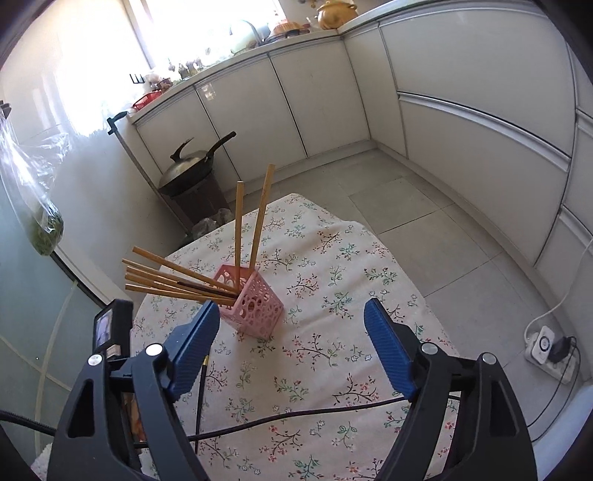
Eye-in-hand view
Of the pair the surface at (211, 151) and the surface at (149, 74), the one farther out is the surface at (149, 74).
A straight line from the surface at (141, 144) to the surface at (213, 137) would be 0.422 m long.
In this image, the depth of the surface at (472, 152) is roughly 0.473 m.
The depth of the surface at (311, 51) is 0.840 m.
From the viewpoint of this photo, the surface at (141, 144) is 0.964 m away.
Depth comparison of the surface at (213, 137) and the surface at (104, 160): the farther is the surface at (213, 137).
